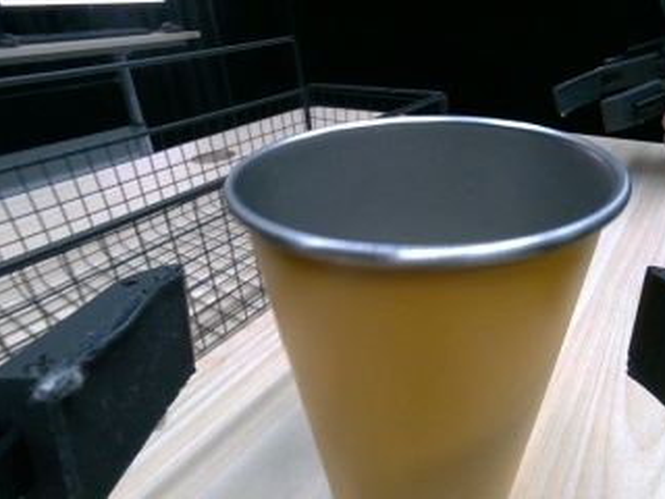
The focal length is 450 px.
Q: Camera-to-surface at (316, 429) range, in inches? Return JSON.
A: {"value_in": 4.4}
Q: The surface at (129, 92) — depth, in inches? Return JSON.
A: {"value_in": 79.3}
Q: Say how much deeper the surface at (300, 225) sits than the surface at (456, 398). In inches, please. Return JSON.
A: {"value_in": 1.7}
